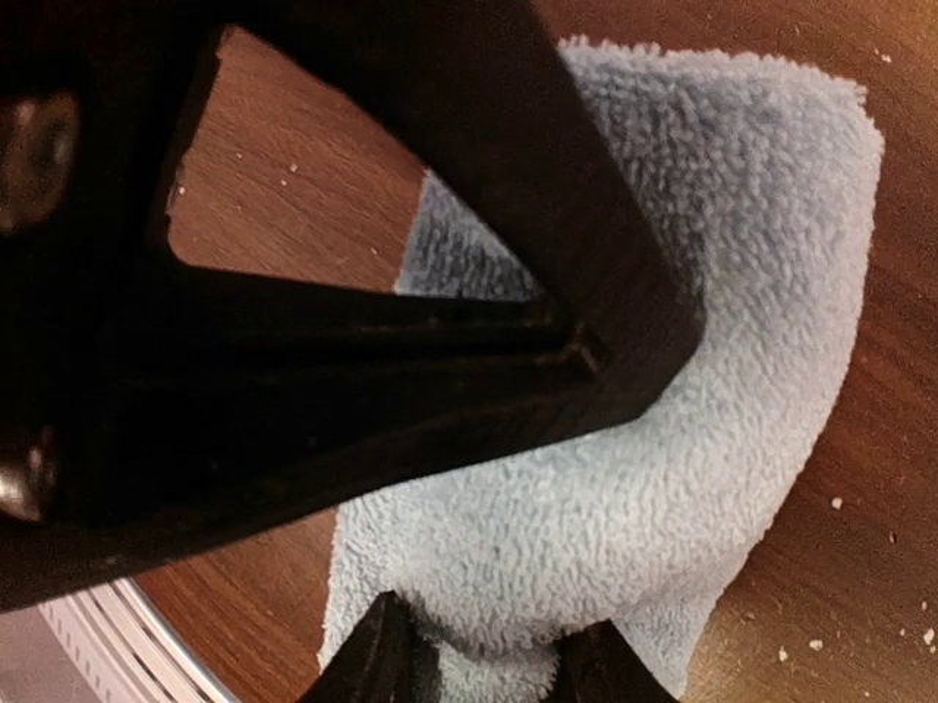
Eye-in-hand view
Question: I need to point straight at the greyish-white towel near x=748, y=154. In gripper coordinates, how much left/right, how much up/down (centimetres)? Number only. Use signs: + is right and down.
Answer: +3.8, -8.8

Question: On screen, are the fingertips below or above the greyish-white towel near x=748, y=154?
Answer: below

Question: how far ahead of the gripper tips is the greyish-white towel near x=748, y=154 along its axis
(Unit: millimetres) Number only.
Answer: 6

